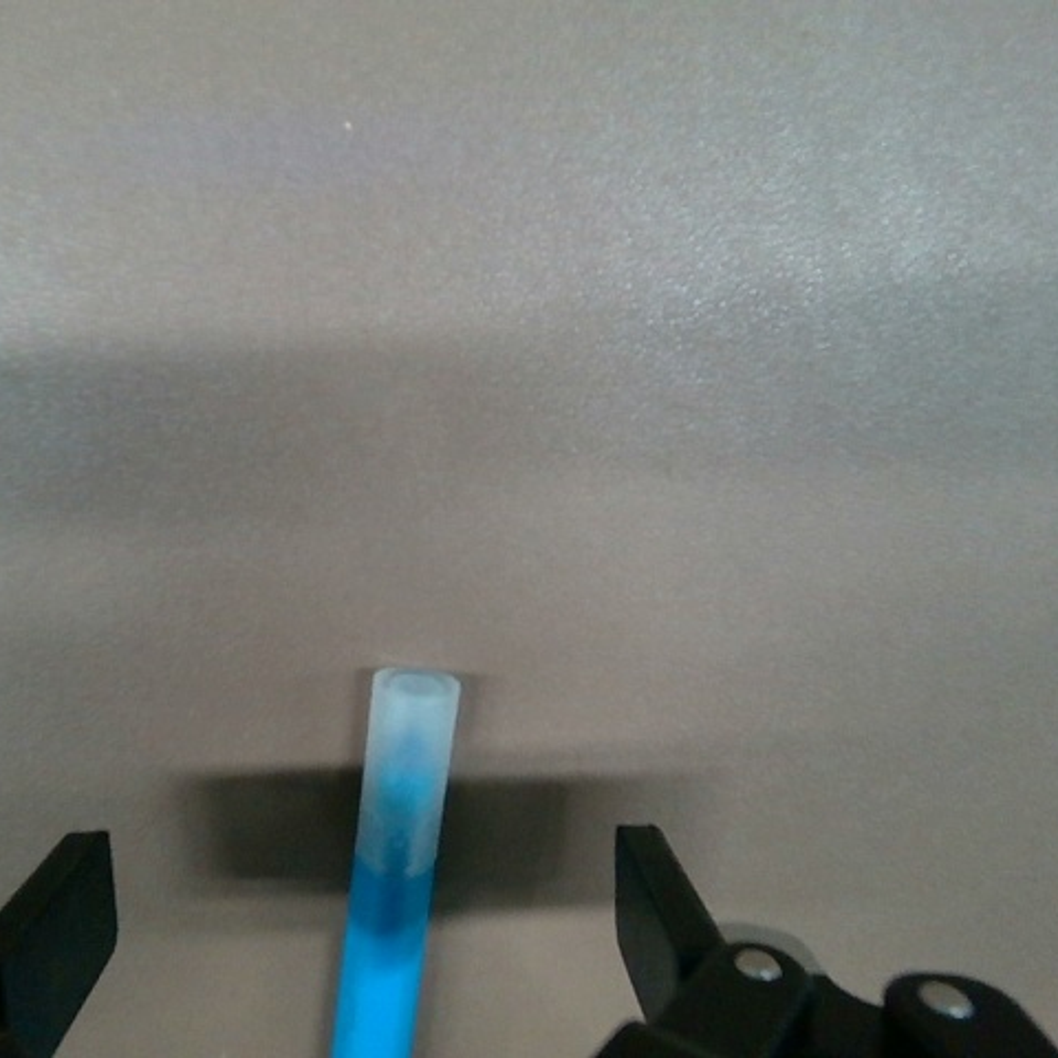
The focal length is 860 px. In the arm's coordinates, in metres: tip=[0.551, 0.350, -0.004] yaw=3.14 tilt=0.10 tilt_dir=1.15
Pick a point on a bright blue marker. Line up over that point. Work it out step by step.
Bright blue marker: pixel (400, 893)
Where the gripper would land: (365, 842)
Error right in the picture: about 0.007 m
Error up in the picture: about -0.002 m
Picture right, in the arm's axes = (cos(yaw), sin(yaw)) = (cos(3.14), sin(3.14)) = (-1.000, 0.002)
Picture up, in the arm's axes = (-sin(yaw), cos(yaw)) = (-0.002, -1.000)
Move = error right * picture right + error up * picture up = 0.007 * (-1.000, 0.002) + (-0.002) * (-0.002, -1.000) = (-0.007, 0.002) m
Target = tip + move = (0.551, 0.350) + (-0.007, 0.002) = (0.544, 0.352) m
Length of the move = sqrt((-0.007)^2 + 0.002^2) = 0.007 m
Lined up already (within 0.02 m)? 0.007 < 0.02, so yes
